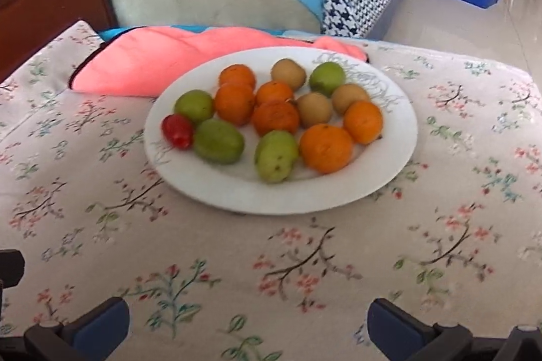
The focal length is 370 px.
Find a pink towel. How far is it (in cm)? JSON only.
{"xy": [137, 64], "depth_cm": 33.8}
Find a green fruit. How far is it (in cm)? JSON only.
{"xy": [217, 140], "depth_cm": 23.9}
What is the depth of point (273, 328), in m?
0.18
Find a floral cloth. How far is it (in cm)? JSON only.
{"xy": [248, 307], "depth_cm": 19.0}
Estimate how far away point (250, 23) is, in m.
0.44
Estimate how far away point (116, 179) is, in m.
0.27
